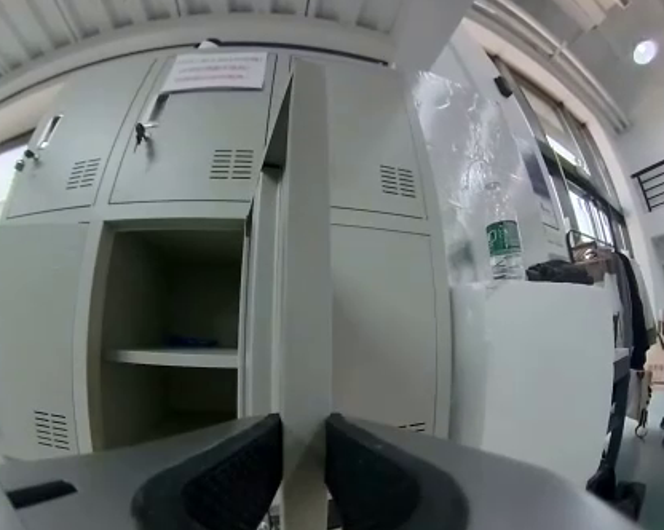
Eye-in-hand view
what depth is the spot at pixel (x=149, y=162) at
Answer:
337 millimetres.
How far away does the spot at pixel (x=489, y=324) sit from the point where this was shot?
Answer:
345 millimetres.
I need to know: is the spot at pixel (x=173, y=208) over 800 millimetres from the camera? Answer yes or no.
Answer:
No.
At what distance from the camera does the spot at pixel (x=367, y=90) appear?
Answer:
498 millimetres.
nearer the camera? the spot at pixel (x=313, y=265) or the spot at pixel (x=498, y=406)
Answer:
The spot at pixel (x=313, y=265).
What is the depth value of the spot at pixel (x=364, y=203)?
Answer:
407 millimetres.
